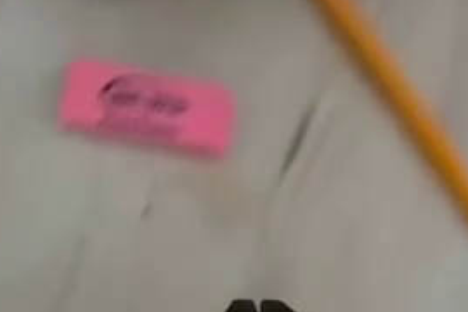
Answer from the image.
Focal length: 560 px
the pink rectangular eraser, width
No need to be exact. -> The pink rectangular eraser: about 21 mm.
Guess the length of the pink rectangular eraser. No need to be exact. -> Somewhere around 51 mm.
